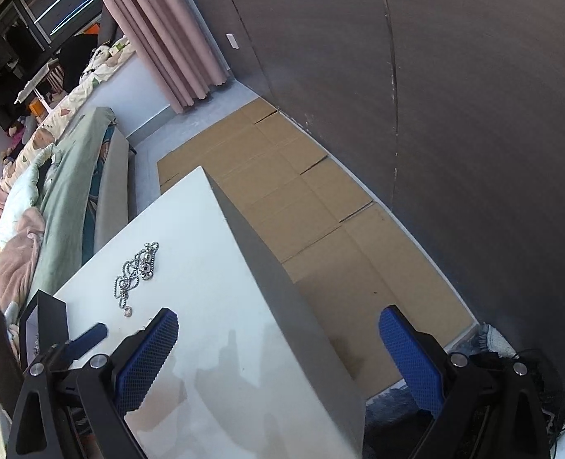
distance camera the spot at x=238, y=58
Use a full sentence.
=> The spot at x=238, y=58 appears at a camera distance of 112.3 cm.
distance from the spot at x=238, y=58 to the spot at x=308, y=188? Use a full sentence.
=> The vector from the spot at x=238, y=58 to the spot at x=308, y=188 has a length of 88.9 cm.
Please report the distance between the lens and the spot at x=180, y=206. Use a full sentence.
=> From where the picture was taken, the spot at x=180, y=206 is about 30.1 cm away.
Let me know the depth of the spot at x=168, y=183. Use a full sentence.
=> In camera coordinates, the spot at x=168, y=183 has a depth of 112.7 cm.
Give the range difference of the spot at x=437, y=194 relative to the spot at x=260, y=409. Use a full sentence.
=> Relative to the spot at x=260, y=409, the spot at x=437, y=194 is further back by 28.8 cm.
